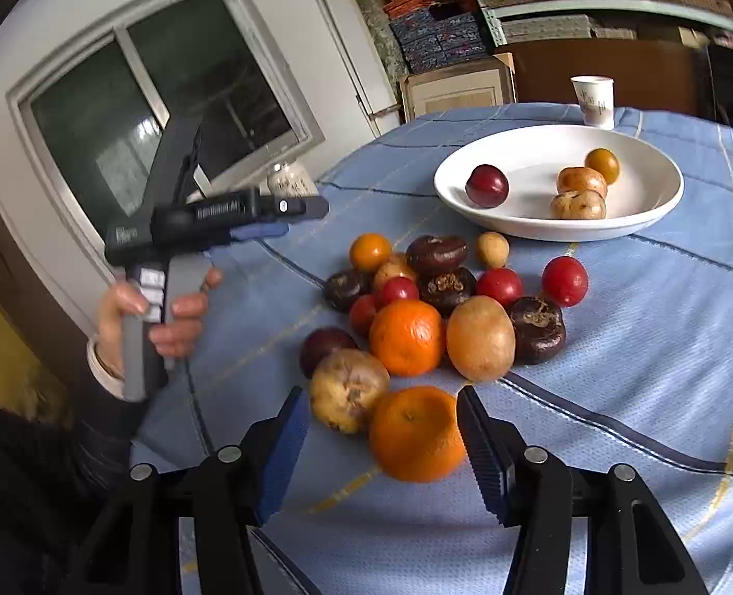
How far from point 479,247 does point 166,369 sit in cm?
25.8

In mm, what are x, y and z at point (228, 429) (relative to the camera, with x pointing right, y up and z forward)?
(-102, -95, 206)

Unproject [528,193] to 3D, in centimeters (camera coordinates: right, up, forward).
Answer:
(16.1, 10.7, 28.1)

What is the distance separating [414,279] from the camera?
0.742 feet

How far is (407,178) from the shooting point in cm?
44.2

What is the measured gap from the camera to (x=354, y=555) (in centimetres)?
11.0

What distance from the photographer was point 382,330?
0.588ft

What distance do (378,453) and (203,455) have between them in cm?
13.9

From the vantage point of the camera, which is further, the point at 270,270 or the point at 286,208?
the point at 270,270

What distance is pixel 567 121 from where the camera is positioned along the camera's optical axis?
1.373 ft

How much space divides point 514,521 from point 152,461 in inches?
10.00

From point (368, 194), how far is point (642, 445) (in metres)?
0.438

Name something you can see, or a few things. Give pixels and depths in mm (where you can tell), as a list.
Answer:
- dark red plum [487, 186]: 260 mm
- white plate [657, 202]
- paper cup [593, 100]: 328 mm

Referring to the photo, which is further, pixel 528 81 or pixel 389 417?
pixel 528 81

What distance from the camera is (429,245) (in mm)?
211

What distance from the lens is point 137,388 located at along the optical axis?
0.638 ft

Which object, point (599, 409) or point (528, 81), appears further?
point (528, 81)

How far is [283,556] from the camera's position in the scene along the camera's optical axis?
0.114m
